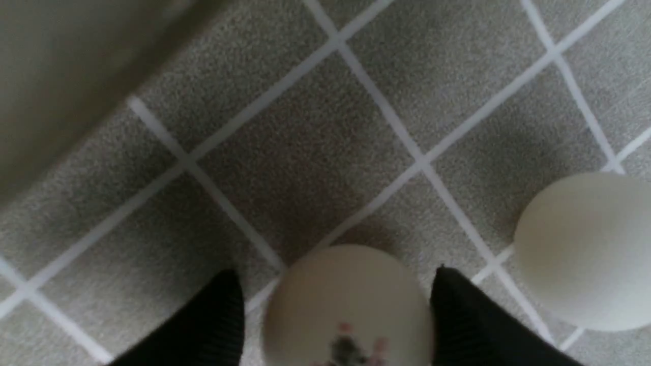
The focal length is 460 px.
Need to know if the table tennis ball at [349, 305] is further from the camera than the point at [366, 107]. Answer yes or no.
no
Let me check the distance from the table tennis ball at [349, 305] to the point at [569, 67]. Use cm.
approx. 8.7 cm
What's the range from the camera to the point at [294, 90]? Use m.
approx. 0.105 m
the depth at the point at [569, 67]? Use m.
approx. 0.121 m
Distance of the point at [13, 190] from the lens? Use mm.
approx. 98 mm
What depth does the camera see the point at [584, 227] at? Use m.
approx. 0.101 m
